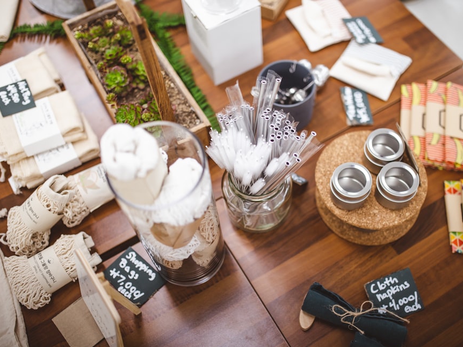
Prompt: Compared with the white fabric bundle near column 31, row 281, is the glass tumbler near column 179, row 214 farther from the camera? Reply YES or NO.
Response: NO.

Prompt: How far away from the viewer does the glass jar with straws near column 258, row 155 sit? A rough figure will do. Answer in a sentence.
Response: The camera sees the glass jar with straws near column 258, row 155 at a depth of 0.80 meters.

Prompt: Estimate the distance between the camera and the folded white napkin near column 34, row 127. A rough figure will do. Answer in a sentence.
Response: The folded white napkin near column 34, row 127 has a depth from the camera of 1.00 meters.

Prompt: What distance separates the rolled cloth item near column 347, row 319 from the camera? A rough figure will do. Answer in a sentence.
Response: From where the picture was taken, the rolled cloth item near column 347, row 319 is about 0.86 meters away.

Prompt: Find the depth of the spot at pixel column 364, row 51. A rough figure will do. Answer in a sentence.
Response: The estimated depth of the spot at pixel column 364, row 51 from the camera is 1.15 meters.

Prompt: What is the direct line distance between the folded white napkin near column 34, row 127 and the glass tumbler near column 179, row 214? A rough figure will do. Answer in a sentence.
Response: From the folded white napkin near column 34, row 127 to the glass tumbler near column 179, row 214 it is 0.46 meters.

Prompt: which one is more distant the spot at pixel column 131, row 272 or the spot at pixel column 272, row 54
Answer in a sentence.
Response: Comparing the spot at pixel column 272, row 54 and the spot at pixel column 131, row 272, the more distant object is the spot at pixel column 272, row 54.

Prompt: Along the viewing direction, how far away is the round cork trivet near column 371, row 211? A rough figure will do. Answer in a sentence.
Response: Looking through the camera, the round cork trivet near column 371, row 211 is about 0.90 meters away.

